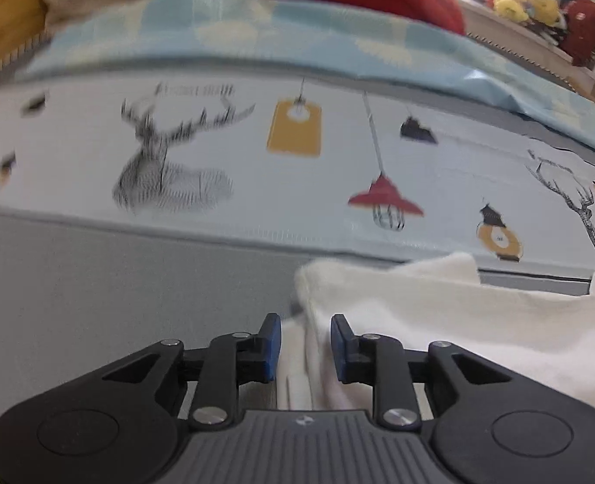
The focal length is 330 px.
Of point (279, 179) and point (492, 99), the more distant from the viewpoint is point (492, 99).
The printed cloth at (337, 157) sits 13 inches from the camera.
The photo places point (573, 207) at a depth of 14 inches.
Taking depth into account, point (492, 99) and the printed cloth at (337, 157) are 16 inches apart.
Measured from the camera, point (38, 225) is 9 inches away.
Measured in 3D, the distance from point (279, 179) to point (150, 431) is 11 inches.
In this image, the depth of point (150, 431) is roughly 2 inches.
